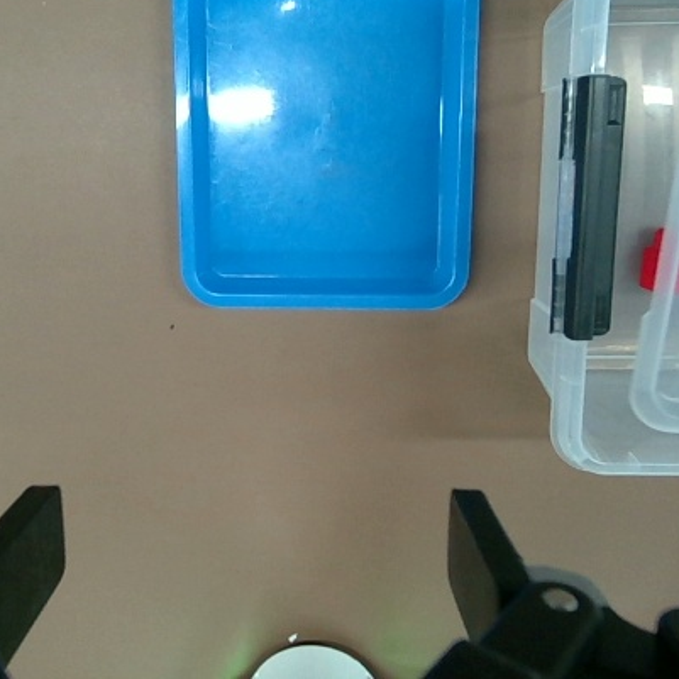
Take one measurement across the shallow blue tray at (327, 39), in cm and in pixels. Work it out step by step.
Actual size ≈ 26.2 cm
Edges: (178, 115), (473, 115)
Size in the image = 473 − 178 = 295 px
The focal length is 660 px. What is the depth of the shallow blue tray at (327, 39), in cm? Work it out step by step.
Distance from the camera = focal length × actual size / size in the image = 660 × 26.2 / 295 = 58.6 cm
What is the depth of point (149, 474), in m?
0.679
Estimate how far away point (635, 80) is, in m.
0.583
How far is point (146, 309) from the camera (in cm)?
64.7
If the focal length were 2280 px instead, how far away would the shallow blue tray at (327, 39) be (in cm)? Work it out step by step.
Distance from the camera = focal length × actual size / size in the image = 2280 × 26.2 / 295 = 202.5 cm
